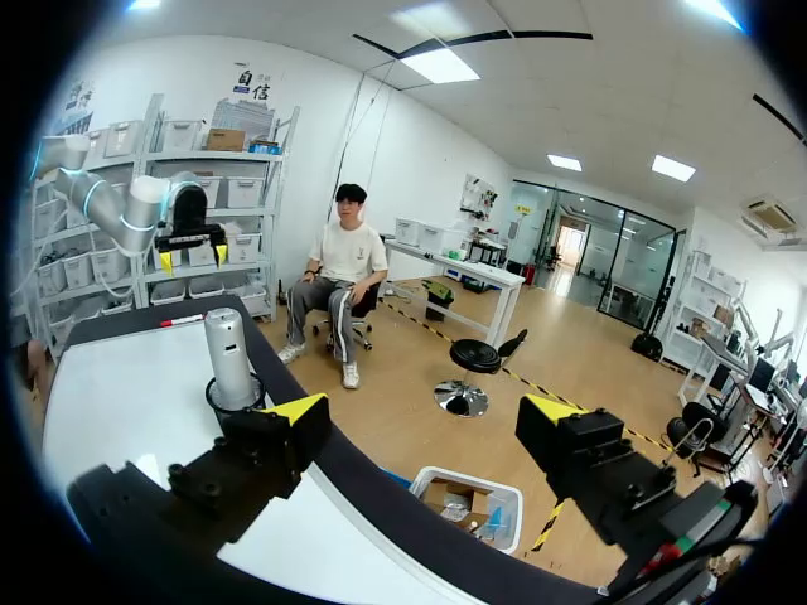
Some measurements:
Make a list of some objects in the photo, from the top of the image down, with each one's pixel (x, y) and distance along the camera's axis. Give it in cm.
- cardboard box: [218, 139]; 117.3 cm
- white storage box: [211, 184]; 123.5 cm
- white storage box: [242, 192]; 146.2 cm
- white storage box: [407, 231]; 239.1 cm
- white storage box: [245, 247]; 167.2 cm
- white workbench: [510, 284]; 193.6 cm
- white storage box: [201, 288]; 162.8 cm
- black office chair: [463, 398]; 167.9 cm
- cardboard box: [438, 493]; 73.1 cm

